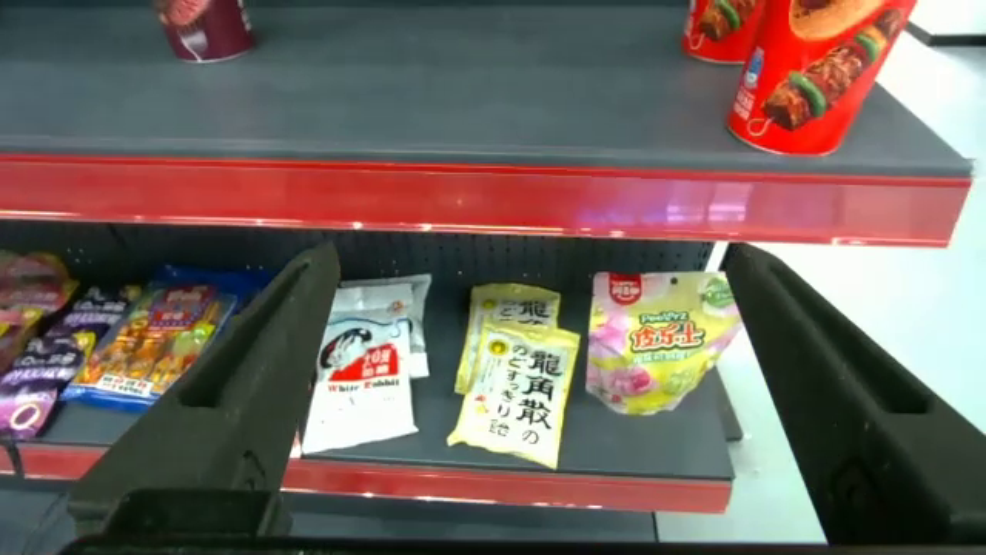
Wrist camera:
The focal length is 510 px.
**how far is it the white packet seen at (x=362, y=378) to the pink-and-green packet seen at (x=663, y=341)
[A] 37 cm
[B] 21 cm**
[A] 37 cm

**will need to grip the pink-and-green packet seen at (x=663, y=341), how wide is it
[A] 138 cm
[B] 67 cm
[C] 16 cm
[D] 33 cm**
[C] 16 cm

